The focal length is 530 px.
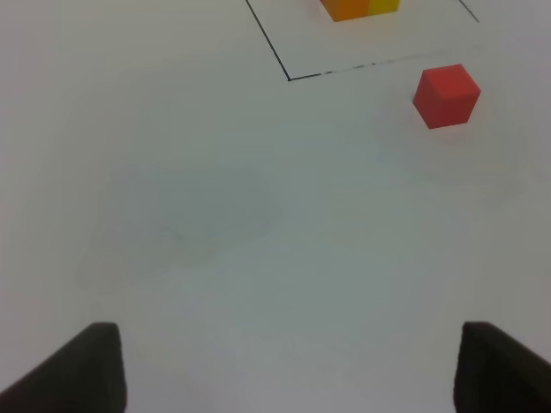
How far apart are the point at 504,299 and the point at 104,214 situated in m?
0.31

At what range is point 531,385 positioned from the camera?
0.09 metres

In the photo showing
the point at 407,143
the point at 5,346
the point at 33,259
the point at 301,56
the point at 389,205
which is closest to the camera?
the point at 5,346

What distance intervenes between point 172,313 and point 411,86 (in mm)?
327

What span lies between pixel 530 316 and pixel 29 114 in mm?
452

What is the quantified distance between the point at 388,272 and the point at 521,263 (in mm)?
104

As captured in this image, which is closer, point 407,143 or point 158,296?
point 158,296

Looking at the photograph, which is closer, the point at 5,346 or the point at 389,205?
the point at 5,346

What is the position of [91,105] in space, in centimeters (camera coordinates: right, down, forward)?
(-17.2, -9.4, 50.7)

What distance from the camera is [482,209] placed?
0.44m

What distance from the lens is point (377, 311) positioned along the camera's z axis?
383 mm

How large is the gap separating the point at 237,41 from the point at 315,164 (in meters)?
0.19

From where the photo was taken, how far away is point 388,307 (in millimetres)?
386

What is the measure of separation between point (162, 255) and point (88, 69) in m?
0.24

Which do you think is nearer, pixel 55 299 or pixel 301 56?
pixel 55 299

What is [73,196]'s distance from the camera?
0.44 metres

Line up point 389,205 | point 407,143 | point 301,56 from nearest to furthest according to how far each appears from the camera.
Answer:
point 389,205
point 407,143
point 301,56

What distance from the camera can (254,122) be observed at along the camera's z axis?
1.640ft

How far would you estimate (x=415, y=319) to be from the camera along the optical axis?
14.99 inches

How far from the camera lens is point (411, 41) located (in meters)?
0.58

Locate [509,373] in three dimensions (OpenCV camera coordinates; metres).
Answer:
(0.043, 0.031, 0.098)

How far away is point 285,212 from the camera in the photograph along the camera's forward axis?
1.431 ft

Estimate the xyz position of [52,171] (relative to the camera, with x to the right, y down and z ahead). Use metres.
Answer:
(-0.187, -0.029, 0.456)
